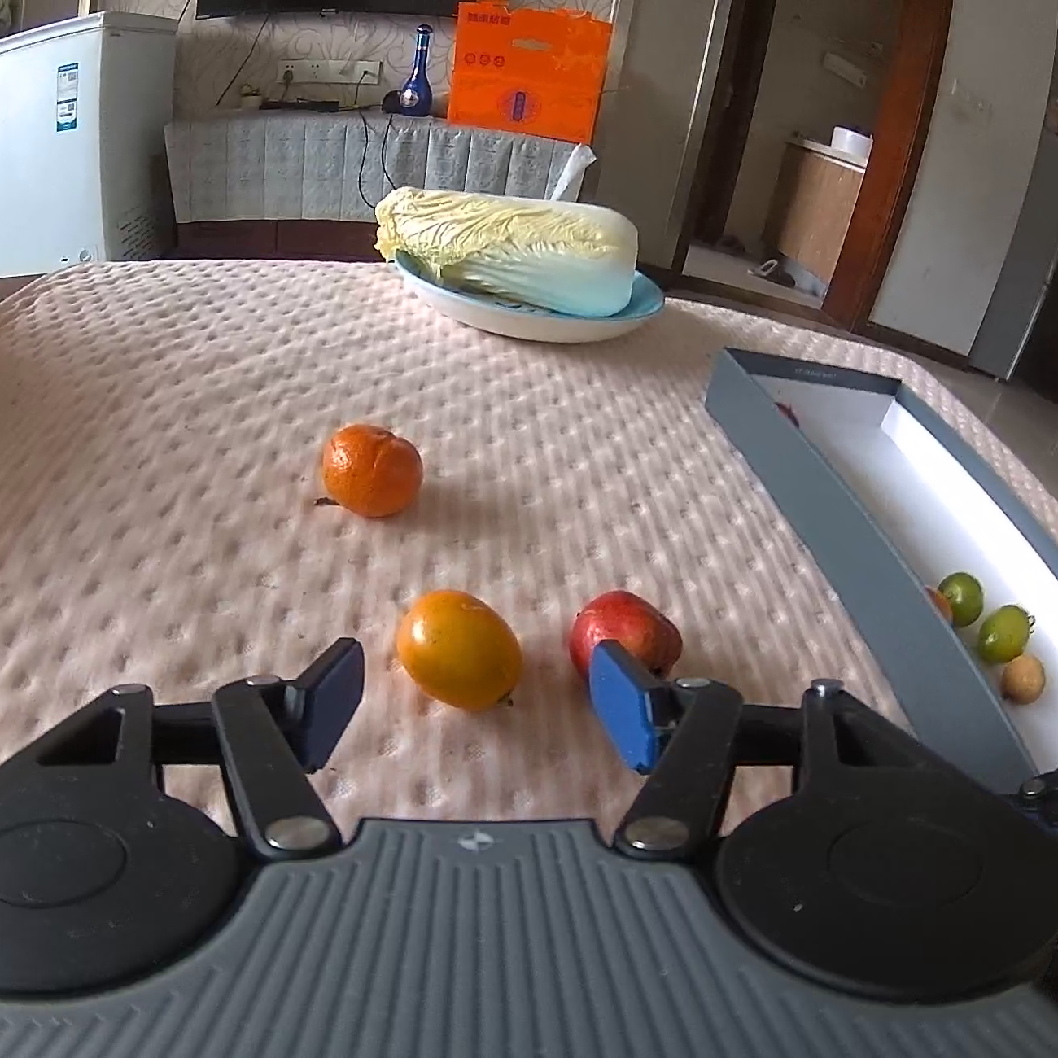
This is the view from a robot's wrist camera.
Looking at the picture, what's the actual width of the yellow-orange fruit? Tell me briefly.
=> The yellow-orange fruit measures 3.9 centimetres across.
2 centimetres of clearance, enough for the wrinkled orange? (Y/N)
=> N
please estimate depth for the yellow-orange fruit
Tell me briefly.
=> The camera sees the yellow-orange fruit at a depth of 17.0 centimetres.
The quilted table cover is how far from the camera? Tell me briefly.
=> The depth of the quilted table cover is 25.0 centimetres.
